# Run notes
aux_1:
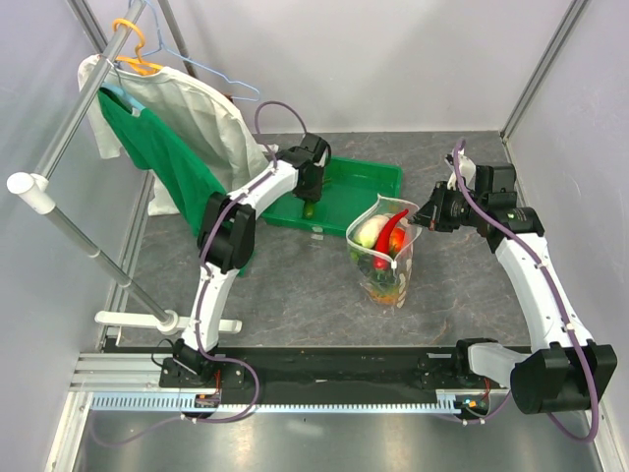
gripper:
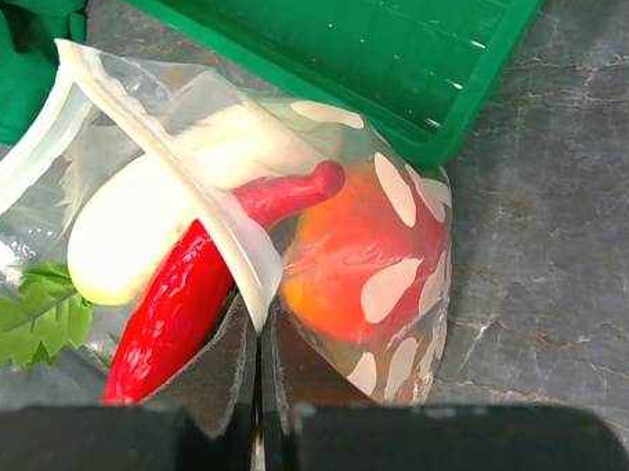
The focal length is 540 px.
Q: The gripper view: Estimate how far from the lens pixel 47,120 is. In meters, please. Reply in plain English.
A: About 0.155 metres.
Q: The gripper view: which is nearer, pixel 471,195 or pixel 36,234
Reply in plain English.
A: It looks like pixel 36,234 is nearer.
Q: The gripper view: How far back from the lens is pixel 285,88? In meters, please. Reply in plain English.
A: Looks like 0.323 metres.
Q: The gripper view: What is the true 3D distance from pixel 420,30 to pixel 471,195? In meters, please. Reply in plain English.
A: I get 0.107 metres.
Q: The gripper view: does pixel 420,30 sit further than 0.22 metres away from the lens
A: yep
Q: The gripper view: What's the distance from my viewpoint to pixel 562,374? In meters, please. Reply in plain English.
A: It's about 0.315 metres away.
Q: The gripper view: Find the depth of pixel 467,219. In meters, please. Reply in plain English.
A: It's 0.335 metres away.
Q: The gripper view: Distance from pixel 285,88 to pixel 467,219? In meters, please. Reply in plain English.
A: About 0.135 metres, straight-line.
